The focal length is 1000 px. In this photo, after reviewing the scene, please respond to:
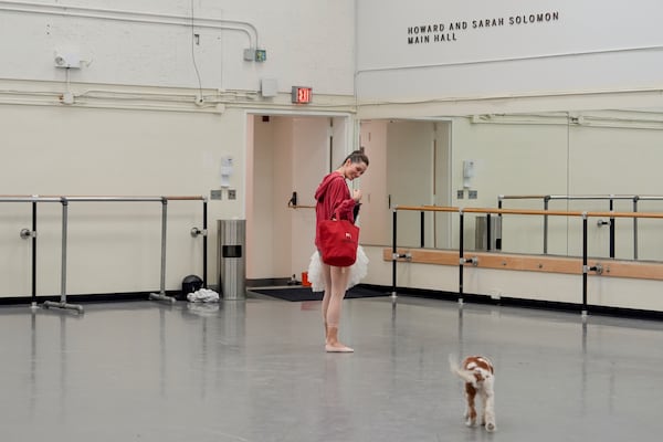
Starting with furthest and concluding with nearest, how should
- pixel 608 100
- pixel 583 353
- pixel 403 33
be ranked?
pixel 403 33
pixel 608 100
pixel 583 353

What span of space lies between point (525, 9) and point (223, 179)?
160 inches

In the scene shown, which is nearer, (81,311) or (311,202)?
(81,311)

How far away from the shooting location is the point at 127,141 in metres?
11.5

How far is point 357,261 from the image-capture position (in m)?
7.98

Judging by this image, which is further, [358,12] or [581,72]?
[358,12]

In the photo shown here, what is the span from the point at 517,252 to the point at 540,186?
2.64ft

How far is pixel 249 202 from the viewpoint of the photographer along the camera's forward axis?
13.6 metres

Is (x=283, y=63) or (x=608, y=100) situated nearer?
(x=608, y=100)

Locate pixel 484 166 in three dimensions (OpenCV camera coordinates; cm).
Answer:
(179, -64, 1164)

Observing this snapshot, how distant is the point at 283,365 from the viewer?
740cm

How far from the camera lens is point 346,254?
757cm

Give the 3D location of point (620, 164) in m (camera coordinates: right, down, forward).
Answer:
(2.97, -0.58, 10.25)

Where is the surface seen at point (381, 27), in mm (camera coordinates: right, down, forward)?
(636, -2454, 12617)

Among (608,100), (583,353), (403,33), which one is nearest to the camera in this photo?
(583,353)

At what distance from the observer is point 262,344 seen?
8422 millimetres

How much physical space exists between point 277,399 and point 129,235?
229 inches

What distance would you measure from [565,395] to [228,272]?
6.05 metres

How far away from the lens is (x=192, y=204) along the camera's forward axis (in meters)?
12.0

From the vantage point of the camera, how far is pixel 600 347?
8375mm

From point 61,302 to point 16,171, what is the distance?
1.51 metres

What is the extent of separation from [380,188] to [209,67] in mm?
2640

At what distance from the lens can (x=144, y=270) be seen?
38.2 ft
